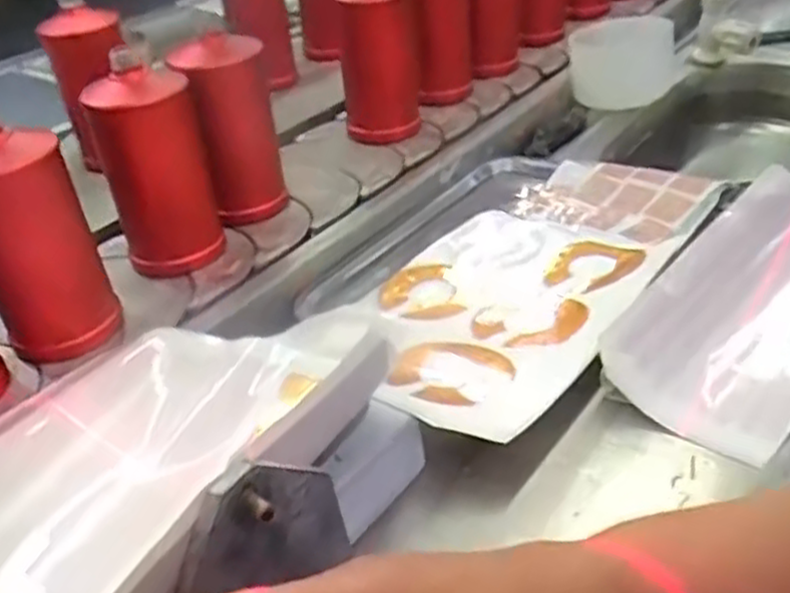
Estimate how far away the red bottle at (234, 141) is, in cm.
75.2
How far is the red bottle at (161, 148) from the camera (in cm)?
69.1
